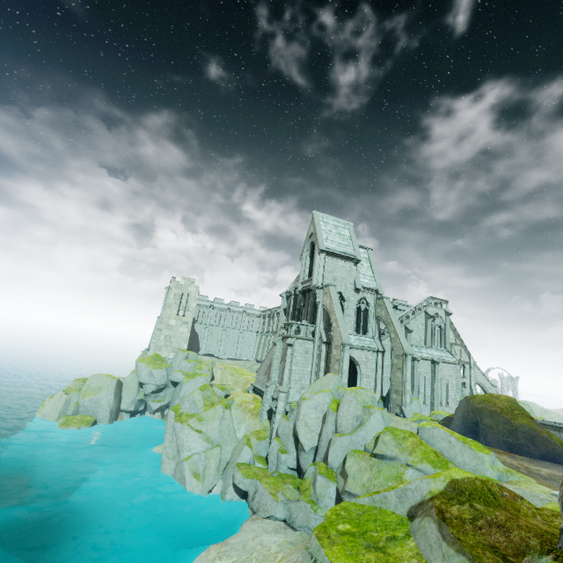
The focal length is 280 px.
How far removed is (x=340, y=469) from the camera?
17.3 m

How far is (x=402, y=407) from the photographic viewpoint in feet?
84.3

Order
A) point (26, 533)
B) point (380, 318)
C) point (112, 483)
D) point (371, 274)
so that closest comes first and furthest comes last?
point (26, 533) < point (112, 483) < point (380, 318) < point (371, 274)

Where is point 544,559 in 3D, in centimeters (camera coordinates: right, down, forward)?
(295, 311, 315)

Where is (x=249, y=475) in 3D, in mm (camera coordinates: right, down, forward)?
(-2429, 14675, 21297)

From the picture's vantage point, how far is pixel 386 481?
1426 centimetres

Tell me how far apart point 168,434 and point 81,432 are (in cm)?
1450

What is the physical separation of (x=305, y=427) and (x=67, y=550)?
1783 cm

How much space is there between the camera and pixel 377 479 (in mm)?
14672

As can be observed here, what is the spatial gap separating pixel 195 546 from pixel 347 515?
2081 cm

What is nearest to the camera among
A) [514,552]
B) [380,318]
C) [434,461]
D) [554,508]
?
[514,552]

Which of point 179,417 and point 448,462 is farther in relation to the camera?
point 179,417

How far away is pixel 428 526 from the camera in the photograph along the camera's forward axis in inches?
199

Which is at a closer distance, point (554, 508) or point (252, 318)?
point (554, 508)

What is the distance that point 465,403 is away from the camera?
22016mm

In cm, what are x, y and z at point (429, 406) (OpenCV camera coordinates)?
(1700, 1438, 3228)

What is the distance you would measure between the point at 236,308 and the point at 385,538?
59.3 m

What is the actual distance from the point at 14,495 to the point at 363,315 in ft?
136

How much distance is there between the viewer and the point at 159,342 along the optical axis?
145 ft

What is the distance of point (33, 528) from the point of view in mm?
20484

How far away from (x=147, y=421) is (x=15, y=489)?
13456mm

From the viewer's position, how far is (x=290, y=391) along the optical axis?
27.5 metres
